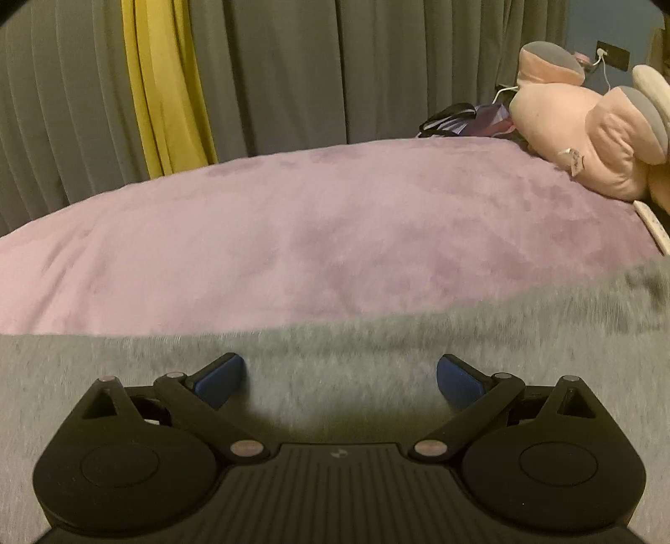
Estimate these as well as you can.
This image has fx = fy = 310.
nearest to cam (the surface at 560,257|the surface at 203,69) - the surface at 560,257
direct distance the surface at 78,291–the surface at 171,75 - 84.2 cm
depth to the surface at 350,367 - 14.0 cm
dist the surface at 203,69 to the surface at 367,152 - 75.8 cm
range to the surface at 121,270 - 18.9 cm
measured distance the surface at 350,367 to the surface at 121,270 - 18.3 cm
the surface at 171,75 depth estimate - 65.8 cm
